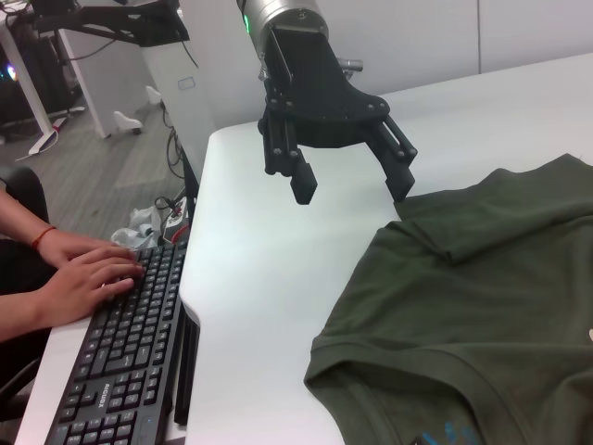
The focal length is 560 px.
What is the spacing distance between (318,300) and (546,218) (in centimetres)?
19.5

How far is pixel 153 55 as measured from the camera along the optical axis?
1.497 metres

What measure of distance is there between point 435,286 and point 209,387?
0.590 ft

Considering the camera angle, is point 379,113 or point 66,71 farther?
point 66,71

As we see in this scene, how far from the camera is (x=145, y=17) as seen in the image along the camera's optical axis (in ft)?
4.601

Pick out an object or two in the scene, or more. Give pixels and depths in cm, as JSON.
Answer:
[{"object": "black keyboard", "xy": [121, 352], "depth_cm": 71.9}]

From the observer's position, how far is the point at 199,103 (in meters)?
1.581

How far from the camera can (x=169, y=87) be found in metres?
1.555

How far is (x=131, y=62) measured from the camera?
123.84 inches

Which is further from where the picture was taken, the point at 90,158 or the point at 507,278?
the point at 90,158

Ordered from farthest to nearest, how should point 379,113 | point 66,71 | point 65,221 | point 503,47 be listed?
point 66,71 > point 65,221 > point 503,47 > point 379,113

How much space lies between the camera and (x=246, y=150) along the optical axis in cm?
71.0

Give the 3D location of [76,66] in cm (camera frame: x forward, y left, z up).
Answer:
(273.4, 108.9, 76.3)

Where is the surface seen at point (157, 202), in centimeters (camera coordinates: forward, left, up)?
(227.6, 58.4, 8.8)

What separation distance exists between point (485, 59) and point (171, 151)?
1271mm

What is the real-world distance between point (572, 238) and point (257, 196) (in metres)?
0.308

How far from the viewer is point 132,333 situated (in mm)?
747

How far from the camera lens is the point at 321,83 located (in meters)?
0.418
